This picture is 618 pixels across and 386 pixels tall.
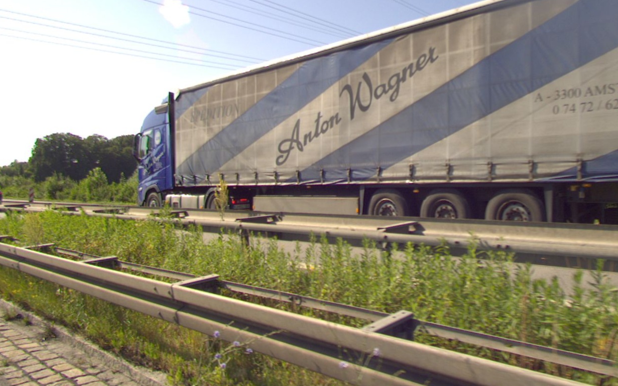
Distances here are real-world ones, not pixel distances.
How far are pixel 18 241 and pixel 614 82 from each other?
878cm

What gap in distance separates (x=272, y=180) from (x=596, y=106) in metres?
7.20

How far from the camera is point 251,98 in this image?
12.4 m

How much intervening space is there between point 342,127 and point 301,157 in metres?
1.33

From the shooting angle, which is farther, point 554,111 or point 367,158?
point 367,158

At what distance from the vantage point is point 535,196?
729 centimetres

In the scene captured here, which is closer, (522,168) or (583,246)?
(583,246)

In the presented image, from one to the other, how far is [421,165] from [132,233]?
15.7ft

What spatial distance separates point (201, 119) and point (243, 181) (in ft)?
8.68

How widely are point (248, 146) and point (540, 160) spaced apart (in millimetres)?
7259

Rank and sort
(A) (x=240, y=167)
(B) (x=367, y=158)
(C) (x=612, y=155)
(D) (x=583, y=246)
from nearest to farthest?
1. (D) (x=583, y=246)
2. (C) (x=612, y=155)
3. (B) (x=367, y=158)
4. (A) (x=240, y=167)

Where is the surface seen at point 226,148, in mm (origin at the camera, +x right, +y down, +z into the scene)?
(-2107, -1120, 13226)

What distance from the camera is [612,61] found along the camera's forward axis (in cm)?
643

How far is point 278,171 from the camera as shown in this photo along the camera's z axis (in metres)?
11.7

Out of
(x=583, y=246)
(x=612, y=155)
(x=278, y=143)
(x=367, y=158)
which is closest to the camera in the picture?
(x=583, y=246)

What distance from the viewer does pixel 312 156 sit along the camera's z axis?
1087 centimetres

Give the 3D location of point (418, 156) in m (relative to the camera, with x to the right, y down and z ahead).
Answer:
(1.97, -0.63, 8.84)

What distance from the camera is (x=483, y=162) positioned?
7.87 metres

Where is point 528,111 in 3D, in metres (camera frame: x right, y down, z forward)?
(3.37, -1.22, 7.35)

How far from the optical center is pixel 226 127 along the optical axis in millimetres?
13285

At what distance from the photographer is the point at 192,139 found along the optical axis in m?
14.7

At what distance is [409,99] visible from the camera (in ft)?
29.5

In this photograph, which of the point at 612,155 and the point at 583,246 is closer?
the point at 583,246
